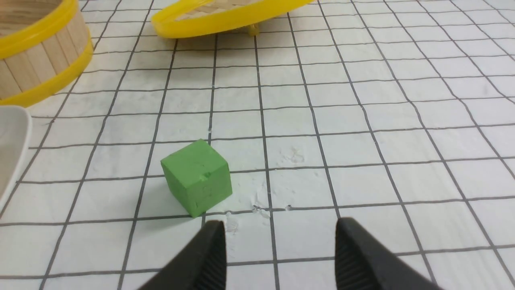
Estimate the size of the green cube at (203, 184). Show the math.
Physical span: about 4.6 cm
Opposite edges: (180, 149), (216, 204)
Apparent span = sqrt((216 - 180)^2 + (204 - 149)^2) = 66 px
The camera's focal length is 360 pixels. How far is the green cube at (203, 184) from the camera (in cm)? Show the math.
Distance = focal length * physical span / apparent span = 360 * 4.6 / 66 = 25.1 cm
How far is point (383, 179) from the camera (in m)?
0.280
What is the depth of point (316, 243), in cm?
24.0
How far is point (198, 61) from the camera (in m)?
0.408
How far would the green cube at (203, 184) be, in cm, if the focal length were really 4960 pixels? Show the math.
Distance = focal length * physical span / apparent span = 4960 * 4.6 / 66 = 345.7 cm
